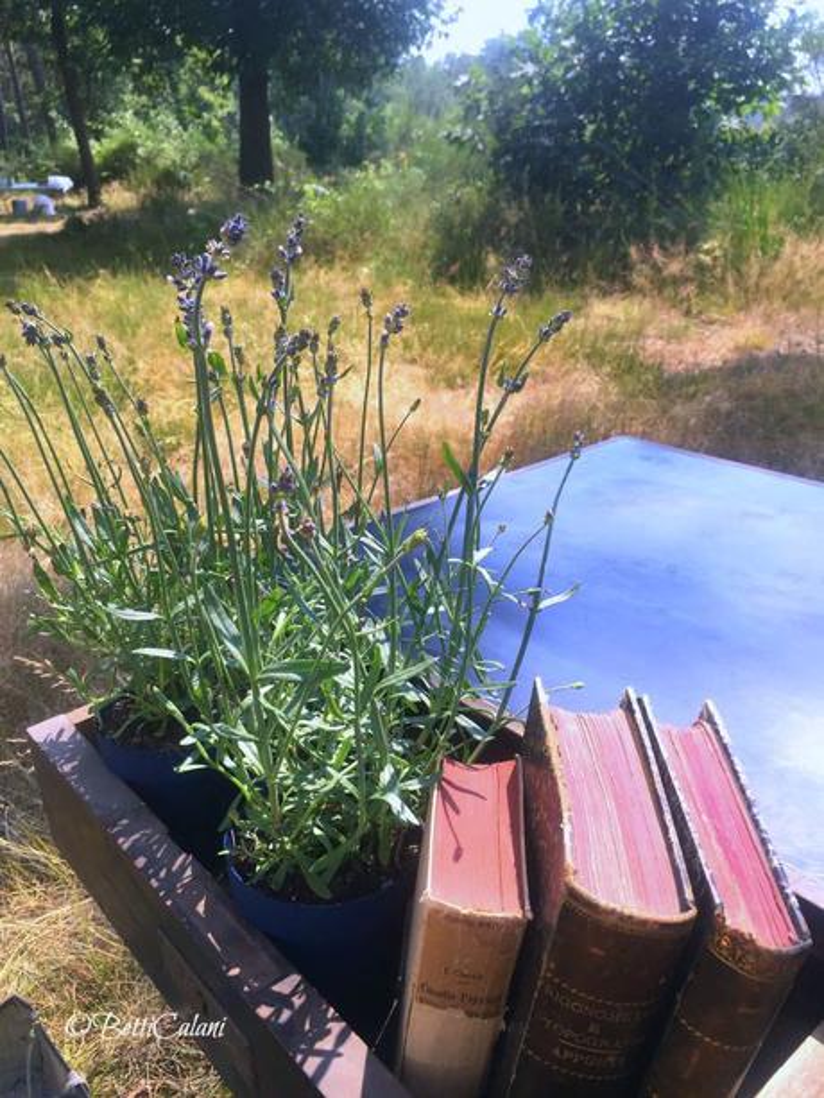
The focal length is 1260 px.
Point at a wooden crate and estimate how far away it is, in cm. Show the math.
Pixel: (197, 935)
Edges: (29, 731), (337, 1097)
Span in the image = √((337 - 29)² + (1097 - 731)²) = 478 px
Real span ≈ 26.6 cm
Distance = focal length × real span / span in the image = 1260 × 26.6 / 478 = 70.1 cm
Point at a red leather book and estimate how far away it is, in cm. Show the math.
Pixel: (595, 909)
Edges: (584, 1095), (627, 694)
Span in the image = √((627 - 584)² + (1095 - 694)²) = 403 px
Real span ≈ 19.2 cm
Distance = focal length × real span / span in the image = 1260 × 19.2 / 403 = 60.0 cm
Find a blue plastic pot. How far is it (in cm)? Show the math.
Pixel: (335, 943)
Edges: (228, 871), (396, 982)
Span in the image = √((396 - 228)² + (982 - 871)²) = 201 px
Real span ≈ 11.0 cm
Distance = focal length × real span / span in the image = 1260 × 11.0 / 201 = 69.0 cm
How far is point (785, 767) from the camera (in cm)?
79.1
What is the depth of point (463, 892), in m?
0.600
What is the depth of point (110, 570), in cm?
81.7
